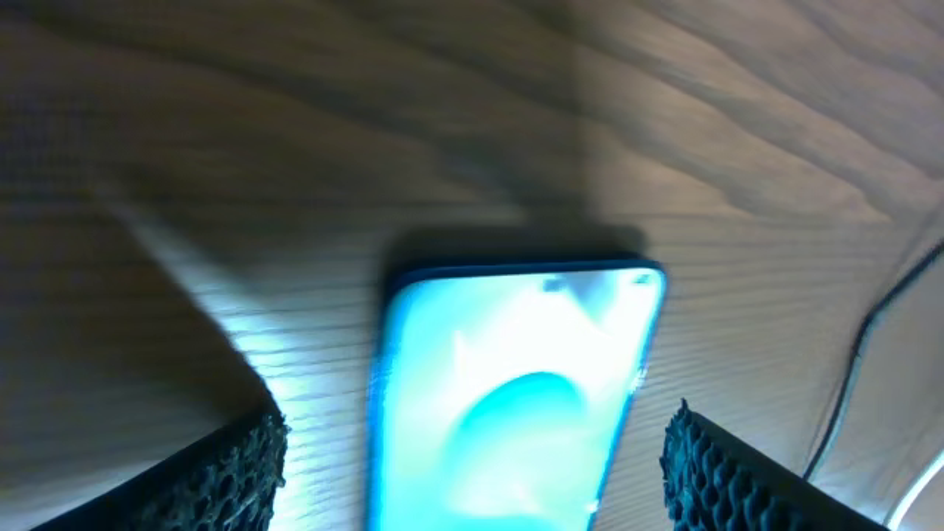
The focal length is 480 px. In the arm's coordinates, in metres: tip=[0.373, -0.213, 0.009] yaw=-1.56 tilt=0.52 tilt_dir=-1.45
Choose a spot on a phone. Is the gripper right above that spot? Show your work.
Phone: pixel (509, 368)
Going straight down, the gripper lands at: (444, 401)
Gap right in the image ≈ 0.016 m
Gap up in the image ≈ 0.005 m
Image right, in the arm's axes = (cos(yaw), sin(yaw)) = (cos(-1.56), sin(-1.56)) = (0.011, -1.000)
Image up, in the arm's axes = (-sin(yaw), cos(yaw)) = (1.000, 0.011)
Move = gap right × image right + gap up × image up = 0.016 × (0.011, -1.000) + 0.005 × (1.000, 0.011) = (0.005, -0.016) m
Goal = tip + move = (0.373, -0.213) + (0.005, -0.016) = (0.378, -0.229) m
Distance to move = √(0.005² + (-0.016)²) = 0.017 m
Lined up (within 0.02 m)? 0.017 < 0.02, so yes
